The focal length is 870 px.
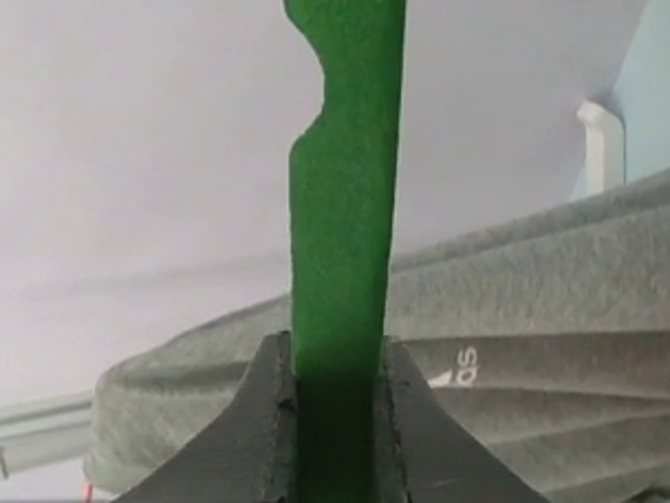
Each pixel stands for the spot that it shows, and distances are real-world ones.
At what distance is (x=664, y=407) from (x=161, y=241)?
413 mm

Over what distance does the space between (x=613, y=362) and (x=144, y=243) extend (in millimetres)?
412

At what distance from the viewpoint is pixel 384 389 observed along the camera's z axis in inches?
4.69

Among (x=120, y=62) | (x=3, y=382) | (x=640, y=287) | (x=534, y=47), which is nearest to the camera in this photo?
(x=640, y=287)

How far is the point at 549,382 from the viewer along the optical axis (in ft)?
1.341

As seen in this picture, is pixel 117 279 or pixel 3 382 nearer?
pixel 117 279

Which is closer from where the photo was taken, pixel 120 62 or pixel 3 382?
pixel 120 62

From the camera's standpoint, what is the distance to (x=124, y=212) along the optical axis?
0.667m

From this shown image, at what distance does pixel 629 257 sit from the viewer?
0.336 m

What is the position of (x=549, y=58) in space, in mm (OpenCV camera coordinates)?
(161, -144, 643)

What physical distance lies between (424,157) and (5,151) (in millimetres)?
318

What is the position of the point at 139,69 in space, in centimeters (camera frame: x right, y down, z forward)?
(-12.5, -11.7, 55.8)

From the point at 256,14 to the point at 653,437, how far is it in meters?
0.348

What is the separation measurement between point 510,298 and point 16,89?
365mm

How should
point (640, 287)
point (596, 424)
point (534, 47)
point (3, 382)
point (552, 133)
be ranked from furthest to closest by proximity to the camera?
point (3, 382) > point (552, 133) > point (534, 47) > point (596, 424) > point (640, 287)

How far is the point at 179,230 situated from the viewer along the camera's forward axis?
0.698 metres

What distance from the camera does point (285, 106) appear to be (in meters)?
0.618

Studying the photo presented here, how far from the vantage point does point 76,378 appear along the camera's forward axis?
850 millimetres

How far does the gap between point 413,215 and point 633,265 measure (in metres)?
0.434

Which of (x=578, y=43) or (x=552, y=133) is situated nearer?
(x=578, y=43)

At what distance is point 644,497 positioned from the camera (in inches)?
24.44

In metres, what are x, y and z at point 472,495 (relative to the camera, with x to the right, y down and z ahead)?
(0.013, 0.024, 0.083)

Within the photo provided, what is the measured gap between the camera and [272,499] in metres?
0.083
